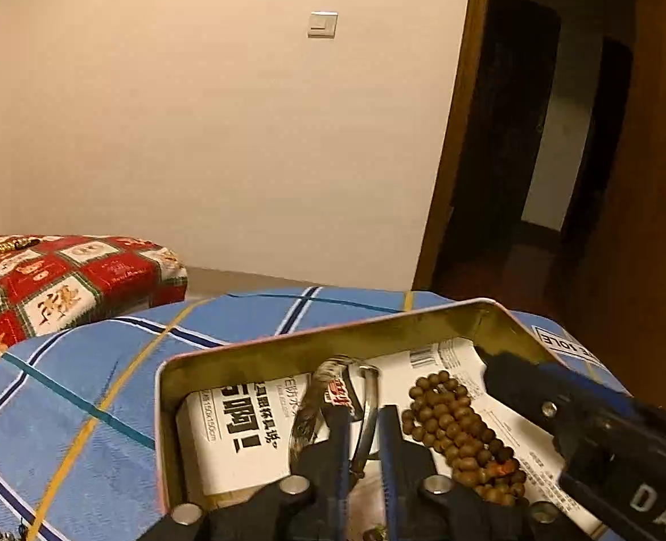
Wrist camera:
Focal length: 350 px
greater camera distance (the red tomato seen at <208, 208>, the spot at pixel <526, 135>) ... Not visible
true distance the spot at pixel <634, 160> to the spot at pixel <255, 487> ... 156.6 centimetres
